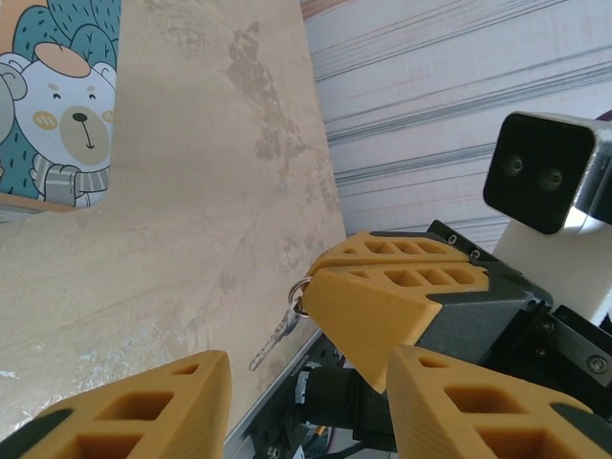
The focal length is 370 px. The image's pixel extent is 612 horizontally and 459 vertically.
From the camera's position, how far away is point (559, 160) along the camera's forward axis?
0.132 metres

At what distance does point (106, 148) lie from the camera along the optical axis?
6.65 inches

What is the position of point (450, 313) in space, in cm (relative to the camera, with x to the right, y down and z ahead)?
(4.5, 2.6, 11.3)

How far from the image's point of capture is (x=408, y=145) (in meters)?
0.625

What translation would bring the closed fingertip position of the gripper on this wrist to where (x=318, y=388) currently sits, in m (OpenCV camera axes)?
(0.017, 0.139, 0.305)

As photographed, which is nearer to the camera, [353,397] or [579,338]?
[579,338]

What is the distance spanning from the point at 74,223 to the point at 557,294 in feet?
0.834

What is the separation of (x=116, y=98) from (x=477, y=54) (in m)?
0.521

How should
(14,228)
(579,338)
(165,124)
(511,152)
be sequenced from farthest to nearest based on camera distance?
(165,124) → (14,228) → (511,152) → (579,338)

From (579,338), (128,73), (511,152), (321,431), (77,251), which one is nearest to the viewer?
(579,338)

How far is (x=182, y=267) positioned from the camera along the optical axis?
0.979ft

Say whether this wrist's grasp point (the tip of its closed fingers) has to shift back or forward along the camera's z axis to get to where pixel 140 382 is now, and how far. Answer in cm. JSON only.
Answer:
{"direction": "back", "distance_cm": 2.0}

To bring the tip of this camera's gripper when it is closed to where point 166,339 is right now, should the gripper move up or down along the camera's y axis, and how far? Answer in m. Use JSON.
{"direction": "down", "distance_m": 0.050}

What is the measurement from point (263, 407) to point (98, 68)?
325 millimetres

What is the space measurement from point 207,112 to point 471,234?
47.4 centimetres

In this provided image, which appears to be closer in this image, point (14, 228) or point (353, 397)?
point (14, 228)

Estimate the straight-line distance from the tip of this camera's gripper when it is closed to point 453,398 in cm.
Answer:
3.6

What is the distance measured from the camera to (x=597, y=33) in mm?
496

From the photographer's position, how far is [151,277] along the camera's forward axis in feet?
0.887

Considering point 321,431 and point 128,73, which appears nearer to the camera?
point 128,73

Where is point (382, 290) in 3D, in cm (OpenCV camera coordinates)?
(2.4, 1.9, 11.4)

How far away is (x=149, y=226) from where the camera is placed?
275mm

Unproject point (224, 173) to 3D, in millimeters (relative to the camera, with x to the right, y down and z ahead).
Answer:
(-75, -52, 361)

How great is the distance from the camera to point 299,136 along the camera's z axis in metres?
0.518

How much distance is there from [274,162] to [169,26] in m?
0.181

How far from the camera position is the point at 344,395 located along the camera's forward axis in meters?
0.383

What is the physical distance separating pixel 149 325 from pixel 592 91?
2.049 feet
